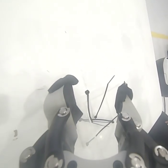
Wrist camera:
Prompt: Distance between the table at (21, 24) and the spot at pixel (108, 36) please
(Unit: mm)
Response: That's roughly 179 millimeters.

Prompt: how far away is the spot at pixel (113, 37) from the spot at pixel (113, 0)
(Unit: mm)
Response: Roughly 104 millimeters.

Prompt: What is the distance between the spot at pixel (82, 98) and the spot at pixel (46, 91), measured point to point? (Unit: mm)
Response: About 64 millimeters.

